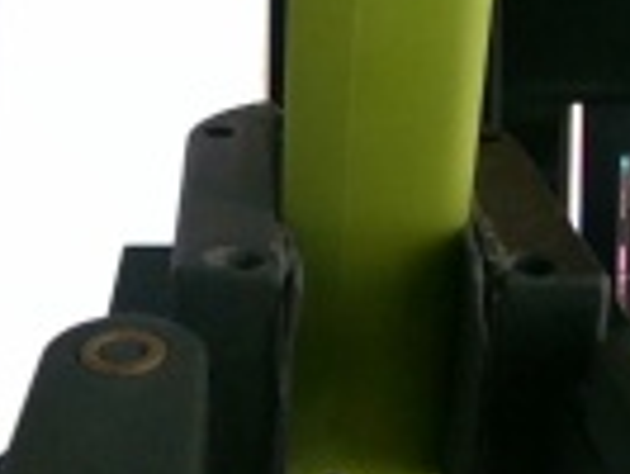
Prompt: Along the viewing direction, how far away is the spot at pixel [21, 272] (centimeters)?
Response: ~24.7 centimeters.

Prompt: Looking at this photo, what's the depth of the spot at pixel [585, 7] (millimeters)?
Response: ~1332 millimeters.

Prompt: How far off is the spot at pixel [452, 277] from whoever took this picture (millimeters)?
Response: ~87 millimeters.

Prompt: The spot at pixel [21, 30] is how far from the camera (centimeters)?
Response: ~24.0 centimeters.

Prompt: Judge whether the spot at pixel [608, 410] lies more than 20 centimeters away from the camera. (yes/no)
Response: No.

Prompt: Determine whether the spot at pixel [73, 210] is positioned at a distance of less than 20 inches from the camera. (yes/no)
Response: Yes.

